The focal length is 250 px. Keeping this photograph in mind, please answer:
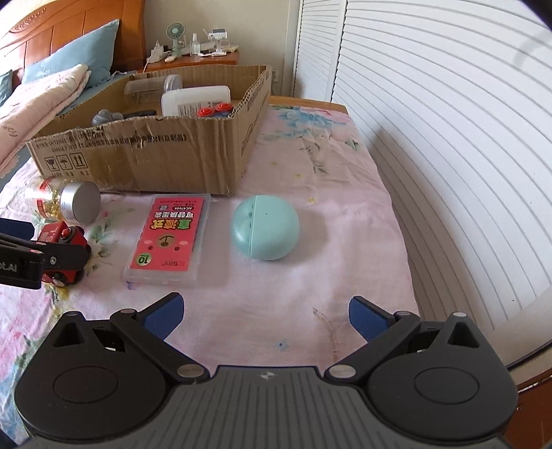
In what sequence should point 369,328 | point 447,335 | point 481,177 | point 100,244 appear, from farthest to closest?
point 481,177 → point 100,244 → point 369,328 → point 447,335

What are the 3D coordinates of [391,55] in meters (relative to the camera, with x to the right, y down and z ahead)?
(0.236, -0.347, 0.361)

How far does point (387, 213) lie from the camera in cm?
22.1

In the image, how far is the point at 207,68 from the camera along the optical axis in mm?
338

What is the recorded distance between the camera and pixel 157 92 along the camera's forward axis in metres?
0.34

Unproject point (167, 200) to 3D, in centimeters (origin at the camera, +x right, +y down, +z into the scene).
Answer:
(-8.8, -3.2, 21.3)

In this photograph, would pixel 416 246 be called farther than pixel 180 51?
No

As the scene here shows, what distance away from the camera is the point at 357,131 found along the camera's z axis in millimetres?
342

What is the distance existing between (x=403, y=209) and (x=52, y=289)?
50.1 centimetres

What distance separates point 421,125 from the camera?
0.33 metres

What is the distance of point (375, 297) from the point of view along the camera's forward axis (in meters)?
0.17

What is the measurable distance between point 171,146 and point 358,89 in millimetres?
535

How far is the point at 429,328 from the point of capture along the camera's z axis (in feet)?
0.25

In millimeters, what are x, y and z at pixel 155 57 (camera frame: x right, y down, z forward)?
(-570, -900, 973)

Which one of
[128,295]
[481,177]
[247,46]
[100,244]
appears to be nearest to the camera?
[128,295]

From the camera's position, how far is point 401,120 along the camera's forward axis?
38.5 centimetres

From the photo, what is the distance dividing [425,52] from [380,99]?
0.17 meters

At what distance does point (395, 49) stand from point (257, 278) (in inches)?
18.95

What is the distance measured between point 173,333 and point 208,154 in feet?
0.43

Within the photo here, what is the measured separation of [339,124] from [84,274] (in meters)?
0.37

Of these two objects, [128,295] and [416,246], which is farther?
[416,246]

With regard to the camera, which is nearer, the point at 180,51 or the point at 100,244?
the point at 100,244

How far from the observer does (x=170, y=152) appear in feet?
0.62
